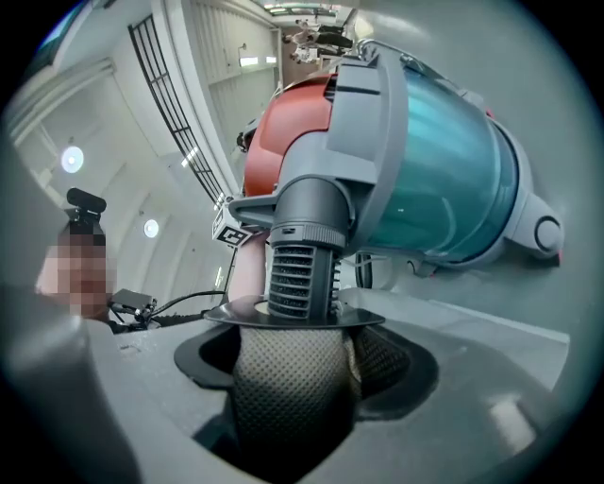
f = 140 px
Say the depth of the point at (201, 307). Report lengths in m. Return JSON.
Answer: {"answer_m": 5.43}
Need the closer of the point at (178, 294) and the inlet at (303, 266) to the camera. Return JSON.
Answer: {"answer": "inlet at (303, 266)"}
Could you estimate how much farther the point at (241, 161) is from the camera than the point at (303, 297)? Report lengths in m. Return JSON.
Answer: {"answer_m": 3.19}
